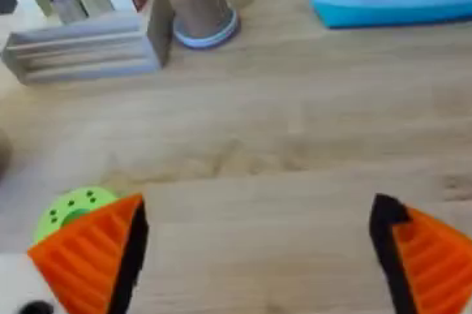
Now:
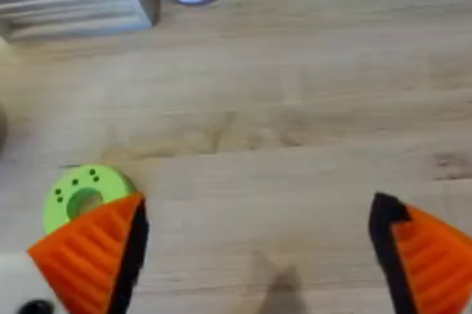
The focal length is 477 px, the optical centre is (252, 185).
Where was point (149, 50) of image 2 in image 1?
[157, 87]
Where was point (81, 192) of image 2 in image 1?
[76, 212]
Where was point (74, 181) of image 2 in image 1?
[71, 202]
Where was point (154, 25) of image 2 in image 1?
[163, 67]
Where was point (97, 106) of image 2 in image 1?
[101, 136]
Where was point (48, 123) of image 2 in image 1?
[52, 152]
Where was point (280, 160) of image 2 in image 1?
[282, 184]
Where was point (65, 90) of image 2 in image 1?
[72, 123]
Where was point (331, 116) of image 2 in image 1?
[334, 142]
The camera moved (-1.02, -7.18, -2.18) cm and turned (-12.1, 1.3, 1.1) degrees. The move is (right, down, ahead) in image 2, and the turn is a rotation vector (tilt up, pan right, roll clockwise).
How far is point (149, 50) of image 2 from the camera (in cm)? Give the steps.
In image 1: (157, 87)
Lens distortion: small
Without the rotation = (157, 87) rotated by (12.1, -1.3, -1.1) degrees = (136, -23)
Disparity in y = -23 - 50 = -73 px
Pixels from centre = -23 - 185 = -208 px
Depth = (focal length * move down - pixels from centre * move ahead) / disparity = (477 * (-7.18) - (-208) * (-2.18)) / (-73) = (-3424.86 - 453.44) / (-73) = -3878.3 / (-73) = 53.1 cm
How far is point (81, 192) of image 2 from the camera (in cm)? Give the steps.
In image 1: (76, 212)
Lens distortion: small
Without the rotation = (76, 212) rotated by (12.1, -1.3, -1.1) degrees = (61, 114)
Disparity in y = 114 - 192 = -78 px
Pixels from centre = 114 - 185 = -71 px
Depth = (focal length * move down - pixels from centre * move ahead) / disparity = (477 * (-7.18) - (-71) * (-2.18)) / (-78) = (-3424.86 - 154.78) / (-78) = -3579.64 / (-78) = 45.9 cm
